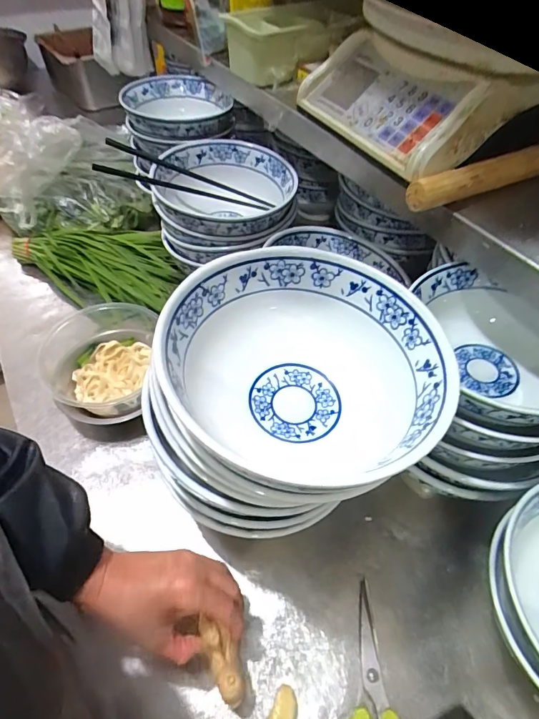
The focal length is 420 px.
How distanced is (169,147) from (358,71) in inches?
14.34

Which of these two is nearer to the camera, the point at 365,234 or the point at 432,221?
the point at 432,221

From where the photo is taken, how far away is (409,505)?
1.639ft

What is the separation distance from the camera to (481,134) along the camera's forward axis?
0.392 meters

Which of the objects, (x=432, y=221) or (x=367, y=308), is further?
(x=432, y=221)

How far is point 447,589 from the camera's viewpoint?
44.4 cm

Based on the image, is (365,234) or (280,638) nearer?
(280,638)

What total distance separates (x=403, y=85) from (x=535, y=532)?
0.448m

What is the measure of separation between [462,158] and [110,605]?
49.1cm

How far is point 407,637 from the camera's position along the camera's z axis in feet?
1.370

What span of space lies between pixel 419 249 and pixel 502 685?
1.737ft

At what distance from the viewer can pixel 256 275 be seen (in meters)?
0.363

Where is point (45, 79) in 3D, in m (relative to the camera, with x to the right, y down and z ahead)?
(-0.988, -1.233, 1.850)

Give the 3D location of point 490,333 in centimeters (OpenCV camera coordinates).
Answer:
(22.9, -2.7, 43.6)

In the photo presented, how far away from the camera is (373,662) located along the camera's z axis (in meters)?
0.403

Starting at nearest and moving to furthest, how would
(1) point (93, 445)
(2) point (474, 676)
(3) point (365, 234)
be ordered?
1. (2) point (474, 676)
2. (1) point (93, 445)
3. (3) point (365, 234)

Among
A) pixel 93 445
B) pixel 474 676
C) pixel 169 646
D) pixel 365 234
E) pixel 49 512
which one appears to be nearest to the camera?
pixel 49 512

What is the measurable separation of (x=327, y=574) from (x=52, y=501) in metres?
0.293

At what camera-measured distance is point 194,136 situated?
67.8 centimetres

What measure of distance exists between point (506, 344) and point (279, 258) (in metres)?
0.259

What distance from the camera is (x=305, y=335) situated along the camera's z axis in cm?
38.2

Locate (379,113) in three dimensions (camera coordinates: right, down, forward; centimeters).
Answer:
(10.9, -24.5, 41.7)

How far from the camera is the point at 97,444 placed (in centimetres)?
54.8
